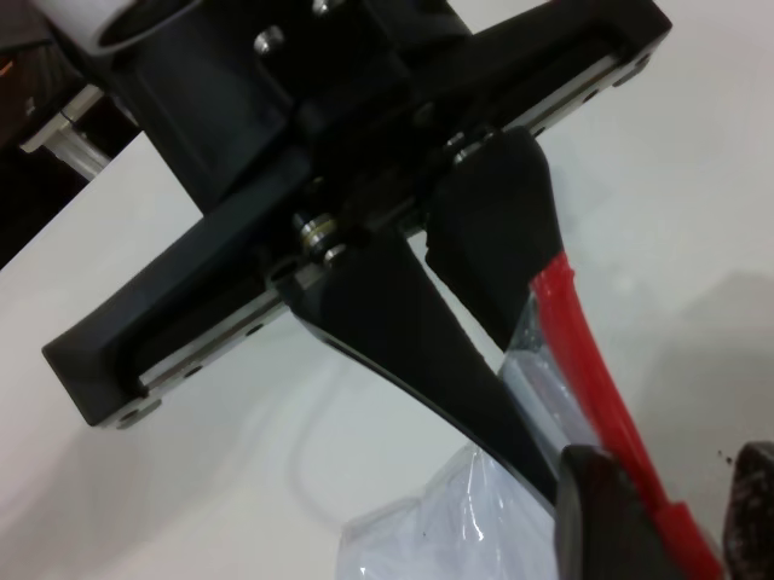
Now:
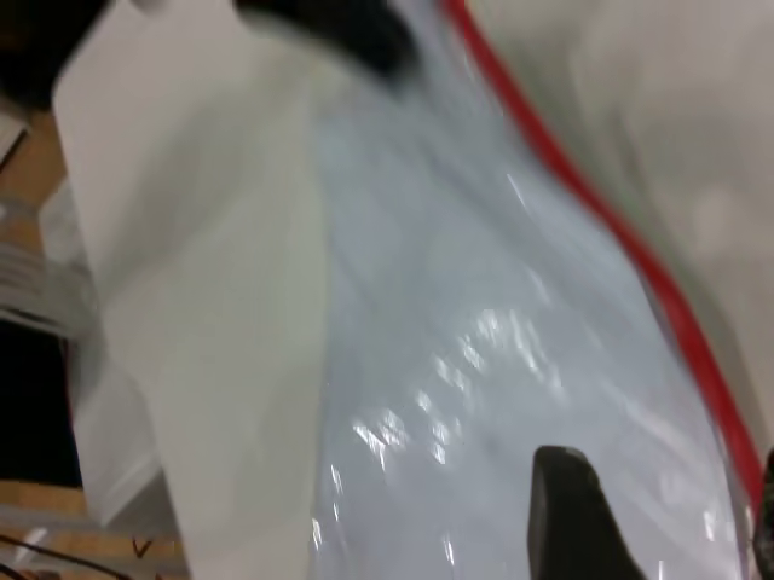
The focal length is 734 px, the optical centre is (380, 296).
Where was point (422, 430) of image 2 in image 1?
out of view
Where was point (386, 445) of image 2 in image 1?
out of view
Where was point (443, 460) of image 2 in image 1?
out of view
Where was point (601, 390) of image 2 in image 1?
out of view
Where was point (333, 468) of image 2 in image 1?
out of view
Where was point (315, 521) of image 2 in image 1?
out of view
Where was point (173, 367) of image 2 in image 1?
out of view
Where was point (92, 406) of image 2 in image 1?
out of view
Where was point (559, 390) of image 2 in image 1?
out of view
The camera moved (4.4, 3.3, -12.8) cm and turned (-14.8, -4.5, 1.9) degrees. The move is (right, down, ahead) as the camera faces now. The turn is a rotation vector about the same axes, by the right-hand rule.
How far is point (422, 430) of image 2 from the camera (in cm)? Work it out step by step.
Same point in image 1: out of view, so can't triangulate
Depth by eye ≈ 37.0 cm
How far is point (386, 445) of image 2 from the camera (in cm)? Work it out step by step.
Same point in image 1: out of view, so can't triangulate
Depth by eye ≈ 38.2 cm
